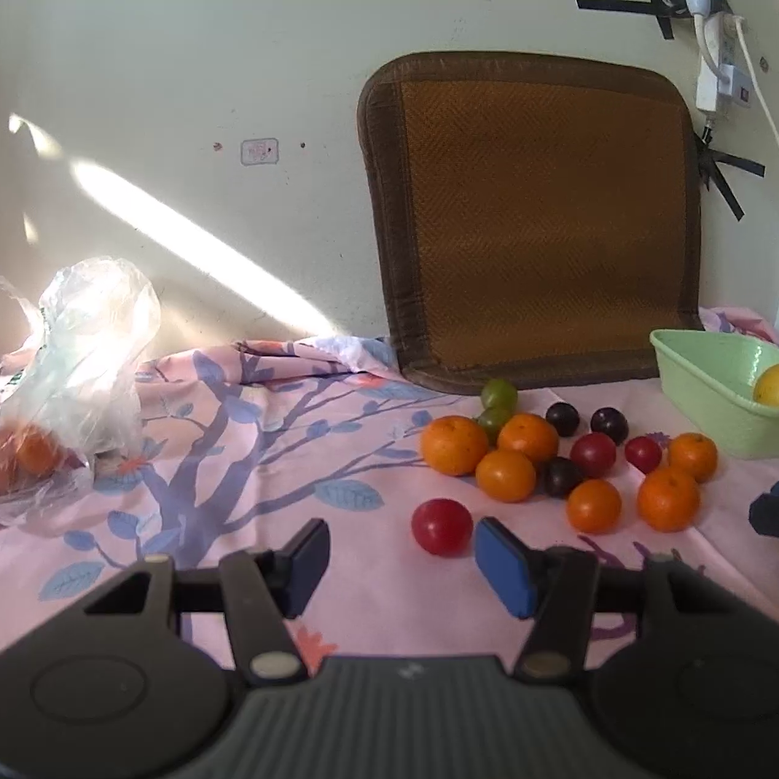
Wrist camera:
<question>To centre the light green bowl at (729, 414) in a zoomed-in view, which direction should the view window pan, right or left?</question>
<answer>Right.</answer>
<question>In image pixel coordinates, with x growing rightward, does the red fruit at (596, 453) have a larger x value than the large orange at (453, 442)?</question>
<answer>Yes.</answer>
<question>If this photo were rotated a quarter turn clockwise, which part would the red fruit at (596, 453) end up in, bottom or top?</question>
<answer>Bottom.</answer>
